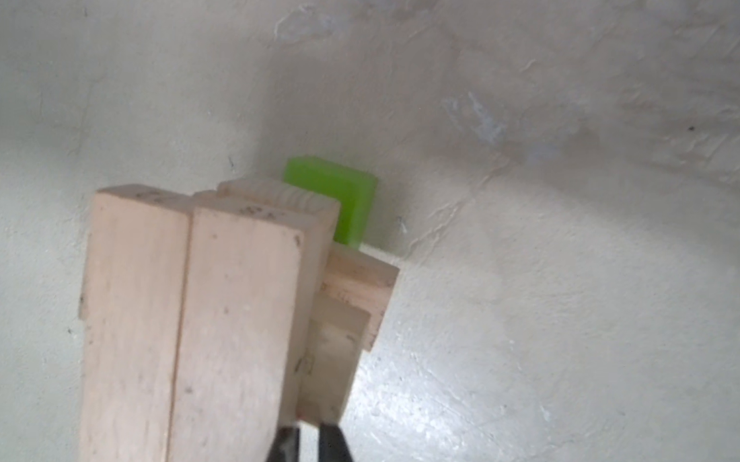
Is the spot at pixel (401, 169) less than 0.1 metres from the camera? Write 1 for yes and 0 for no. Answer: 0
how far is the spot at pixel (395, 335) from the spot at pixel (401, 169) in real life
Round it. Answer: Approximately 6 centimetres
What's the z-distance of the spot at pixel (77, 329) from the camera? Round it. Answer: Approximately 22 centimetres
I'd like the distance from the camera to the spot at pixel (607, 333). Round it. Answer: Approximately 18 centimetres
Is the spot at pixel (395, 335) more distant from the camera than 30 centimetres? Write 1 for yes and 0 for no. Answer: 0
